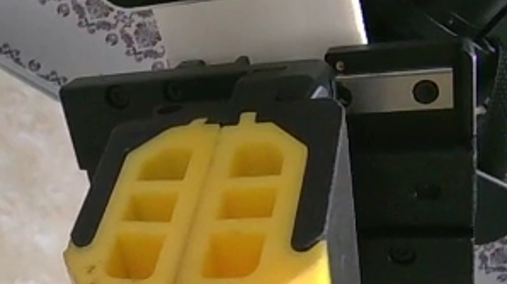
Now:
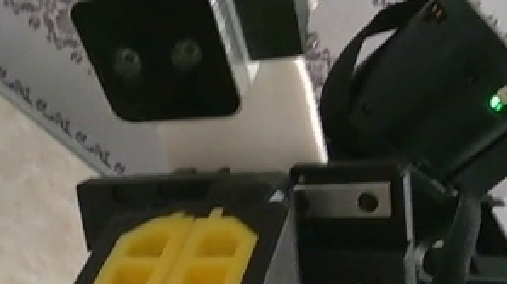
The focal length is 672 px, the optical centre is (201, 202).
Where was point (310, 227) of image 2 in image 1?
moved
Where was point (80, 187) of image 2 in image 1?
moved
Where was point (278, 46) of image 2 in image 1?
moved
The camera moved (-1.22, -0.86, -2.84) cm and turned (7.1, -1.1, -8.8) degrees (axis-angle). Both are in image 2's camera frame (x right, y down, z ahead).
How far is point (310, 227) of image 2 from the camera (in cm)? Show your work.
In image 1: it moved, so can't triangulate
Depth ≈ 20.2 cm
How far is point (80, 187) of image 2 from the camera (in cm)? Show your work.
In image 1: it moved, so can't triangulate
Depth ≈ 21.6 cm
